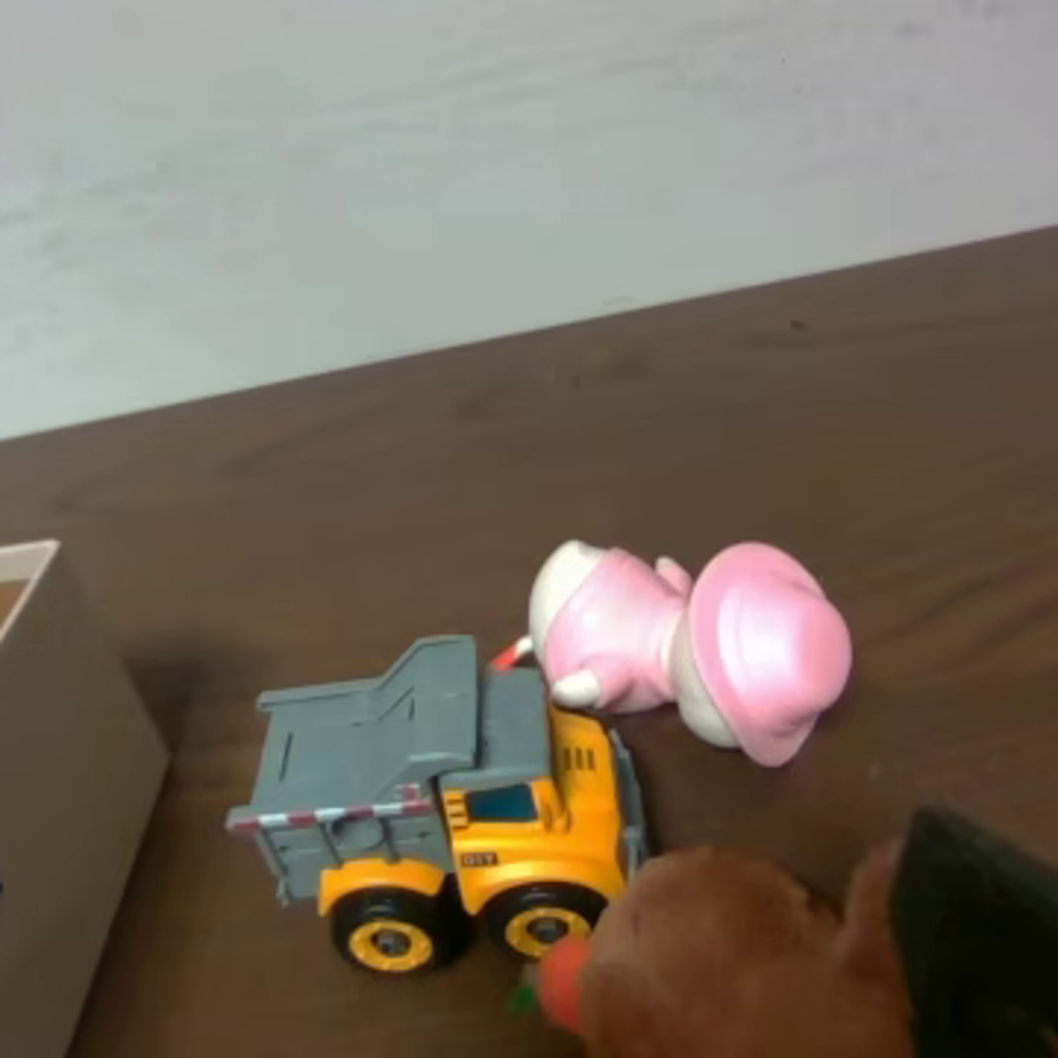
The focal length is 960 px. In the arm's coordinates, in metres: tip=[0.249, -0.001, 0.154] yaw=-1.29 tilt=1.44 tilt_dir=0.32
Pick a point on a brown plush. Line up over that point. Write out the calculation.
Brown plush: pixel (733, 965)
Where the gripper would land: below the image
Gap right in the image ~ 0.033 m
Gap up in the image ~ 0.045 m
Image right, in the arm's axes = (cos(yaw), sin(yaw)) = (cos(-1.29), sin(-1.29)) = (0.277, -0.961)
Image up, in the arm's axes = (-sin(yaw), cos(yaw)) = (0.961, 0.277)
Move = gap right * image right + gap up * image up = 0.033 * (0.277, -0.961) + 0.045 * (0.961, 0.277) = (0.052, -0.019) m
Goal = tip + move = (0.249, -0.001) + (0.052, -0.019) = (0.301, -0.020) m
Distance to move = sqrt(0.052**2 + (-0.019)**2) = 0.055 m
Lined up to begin with (within 0.02 m)? 0.055 >= 0.02, so no
